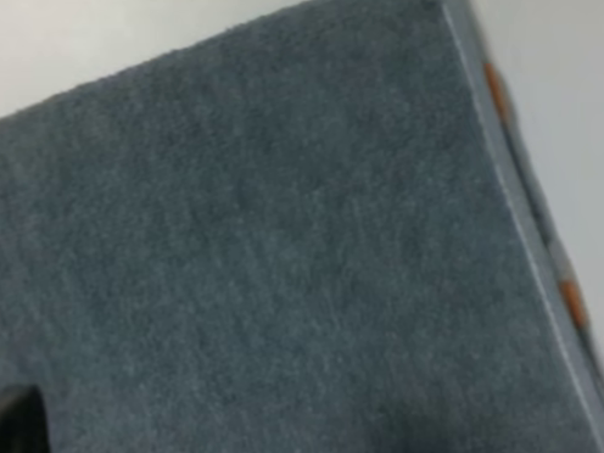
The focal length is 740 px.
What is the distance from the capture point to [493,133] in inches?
9.39

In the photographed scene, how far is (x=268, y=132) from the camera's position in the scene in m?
0.244

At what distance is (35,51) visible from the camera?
25.8 cm

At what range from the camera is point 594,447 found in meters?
0.241

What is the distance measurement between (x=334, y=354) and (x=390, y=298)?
0.027 metres

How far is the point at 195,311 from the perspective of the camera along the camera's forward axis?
251 mm

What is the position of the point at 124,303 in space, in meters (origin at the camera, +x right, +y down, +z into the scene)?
(-0.060, 0.026, 0.252)

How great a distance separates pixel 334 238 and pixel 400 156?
3.4 centimetres

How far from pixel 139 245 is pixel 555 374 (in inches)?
5.63

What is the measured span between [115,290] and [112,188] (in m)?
0.035

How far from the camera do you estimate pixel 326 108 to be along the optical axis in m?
0.242

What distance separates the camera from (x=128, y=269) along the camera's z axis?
25.1cm

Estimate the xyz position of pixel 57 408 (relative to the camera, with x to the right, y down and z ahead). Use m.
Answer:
(-0.084, 0.063, 0.256)

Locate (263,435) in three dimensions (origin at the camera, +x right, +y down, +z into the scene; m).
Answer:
(-0.013, 0.071, 0.251)

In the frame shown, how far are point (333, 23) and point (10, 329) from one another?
149 mm

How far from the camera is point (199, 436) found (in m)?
0.253

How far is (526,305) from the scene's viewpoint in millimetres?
240
